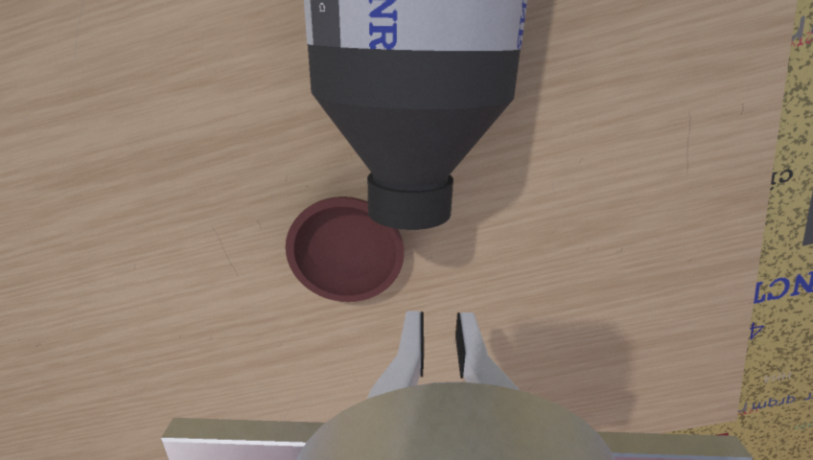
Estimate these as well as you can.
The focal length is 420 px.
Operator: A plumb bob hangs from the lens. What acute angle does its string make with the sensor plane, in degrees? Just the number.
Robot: 64
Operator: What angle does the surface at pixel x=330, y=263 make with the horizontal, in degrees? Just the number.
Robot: 0
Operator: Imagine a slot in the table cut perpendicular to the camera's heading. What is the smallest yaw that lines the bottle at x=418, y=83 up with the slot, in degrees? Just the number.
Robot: 89
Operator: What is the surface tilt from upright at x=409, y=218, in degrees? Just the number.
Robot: 89
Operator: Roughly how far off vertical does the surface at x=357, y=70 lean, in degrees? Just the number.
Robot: 64
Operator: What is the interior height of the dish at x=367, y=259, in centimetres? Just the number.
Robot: 0.9
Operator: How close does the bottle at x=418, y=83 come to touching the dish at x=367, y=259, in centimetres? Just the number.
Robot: 1.2
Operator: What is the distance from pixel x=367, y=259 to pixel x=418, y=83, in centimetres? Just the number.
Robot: 10.6
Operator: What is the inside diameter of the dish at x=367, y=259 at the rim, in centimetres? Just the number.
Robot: 4.5
